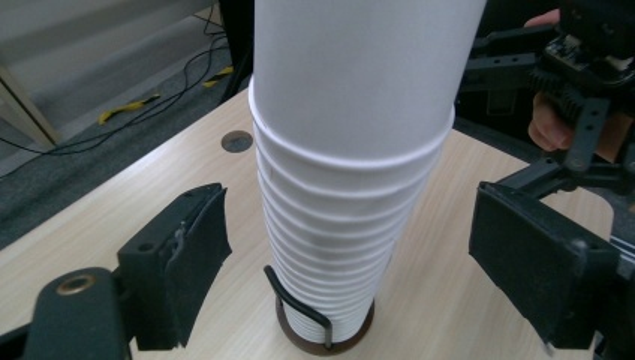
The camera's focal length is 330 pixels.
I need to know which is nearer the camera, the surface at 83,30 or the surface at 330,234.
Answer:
The surface at 330,234.
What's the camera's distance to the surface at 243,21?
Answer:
1.30 m.
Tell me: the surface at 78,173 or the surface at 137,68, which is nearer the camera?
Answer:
The surface at 78,173.
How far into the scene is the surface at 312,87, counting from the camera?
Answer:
0.11 m.
